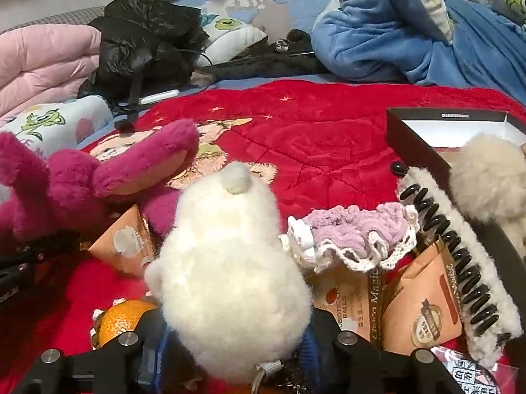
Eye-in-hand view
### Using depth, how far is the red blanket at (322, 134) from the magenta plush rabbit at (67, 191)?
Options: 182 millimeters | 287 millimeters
287 millimeters

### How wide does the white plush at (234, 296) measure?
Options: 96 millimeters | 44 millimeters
44 millimeters

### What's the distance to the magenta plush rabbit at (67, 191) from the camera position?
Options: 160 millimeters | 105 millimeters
160 millimeters

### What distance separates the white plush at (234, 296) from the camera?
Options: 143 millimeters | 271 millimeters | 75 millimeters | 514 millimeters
75 millimeters

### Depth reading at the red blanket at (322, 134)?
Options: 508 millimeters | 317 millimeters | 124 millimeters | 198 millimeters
317 millimeters

